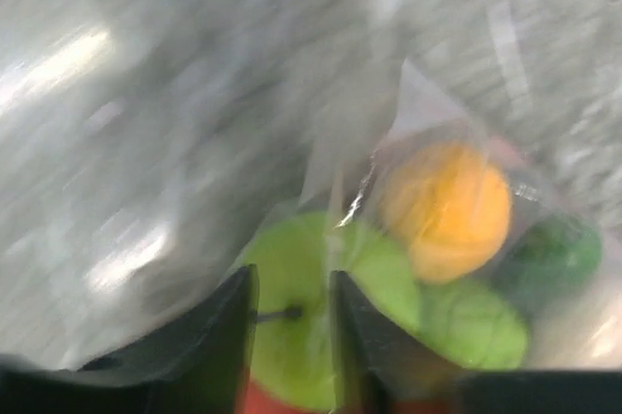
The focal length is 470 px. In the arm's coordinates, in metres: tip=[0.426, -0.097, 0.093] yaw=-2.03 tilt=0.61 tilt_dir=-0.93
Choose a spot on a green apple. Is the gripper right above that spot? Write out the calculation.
Green apple: at (292, 253)
Spot straight below the gripper: (275, 250)
Offset right in the picture: about 0.006 m
Offset up in the picture: about 0.000 m
Picture right, in the arm's axes = (cos(yaw), sin(yaw)) = (cos(-2.03), sin(-2.03)) = (-0.443, -0.896)
Picture up, in the arm's axes = (-sin(yaw), cos(yaw)) = (0.896, -0.443)
Move = offset right * picture right + offset up * picture up = 0.006 * (-0.443, -0.896) + 0.000 * (0.896, -0.443) = (-0.003, -0.005) m
Target = tip + move = (0.426, -0.097) + (-0.003, -0.005) = (0.423, -0.102) m
Length of the move = sqrt((-0.003)^2 + (-0.005)^2) = 0.006 m
Lined up (within 0.02 m)? 0.006 < 0.02, so yes
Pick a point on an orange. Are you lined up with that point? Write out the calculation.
Orange: at (445, 205)
Spot straight below the gripper: (275, 250)
Offset right in the picture: about 0.066 m
Offset up in the picture: about 0.013 m
Picture right, in the arm's axes = (cos(yaw), sin(yaw)) = (cos(-2.03), sin(-2.03)) = (-0.443, -0.896)
Picture up, in the arm's axes = (-sin(yaw), cos(yaw)) = (0.896, -0.443)
Move = offset right * picture right + offset up * picture up = 0.066 * (-0.443, -0.896) + 0.013 * (0.896, -0.443) = (-0.018, -0.065) m
Target = tip + move = (0.426, -0.097) + (-0.018, -0.065) = (0.408, -0.162) m
Length of the move = sqrt((-0.018)^2 + (-0.065)^2) = 0.067 m
Lined up (within 0.02 m)? 0.067 >= 0.02, so no
